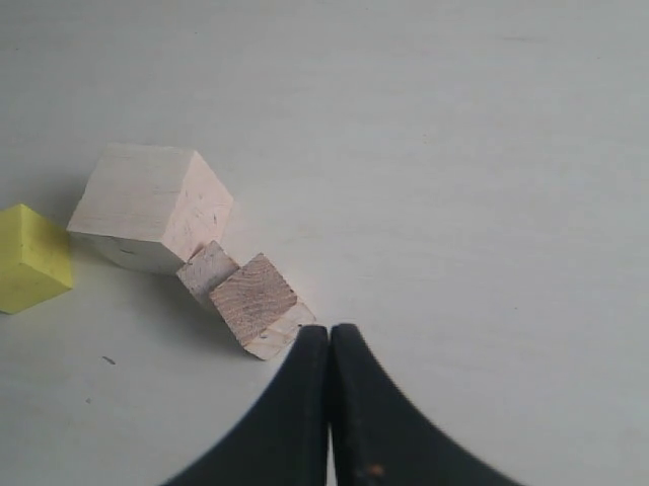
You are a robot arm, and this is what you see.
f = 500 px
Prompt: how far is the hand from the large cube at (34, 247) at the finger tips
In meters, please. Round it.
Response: 0.37 m

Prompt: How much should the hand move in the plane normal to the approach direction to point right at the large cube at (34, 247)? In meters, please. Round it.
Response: left by 0.23 m; down by 0.09 m

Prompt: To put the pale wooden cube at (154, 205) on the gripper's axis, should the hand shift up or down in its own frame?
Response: down

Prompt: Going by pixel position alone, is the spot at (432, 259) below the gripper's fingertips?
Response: no

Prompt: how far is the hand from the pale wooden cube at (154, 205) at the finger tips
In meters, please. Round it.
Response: 0.27 m

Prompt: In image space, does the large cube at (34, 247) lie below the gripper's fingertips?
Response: no

